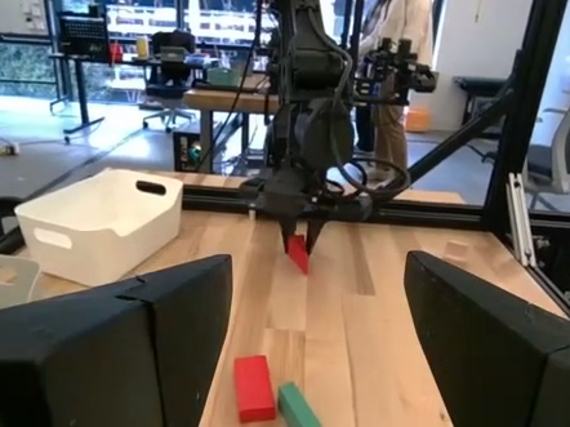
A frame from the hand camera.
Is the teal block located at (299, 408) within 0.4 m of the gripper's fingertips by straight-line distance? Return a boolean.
true

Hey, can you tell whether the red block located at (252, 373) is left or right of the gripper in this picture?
left

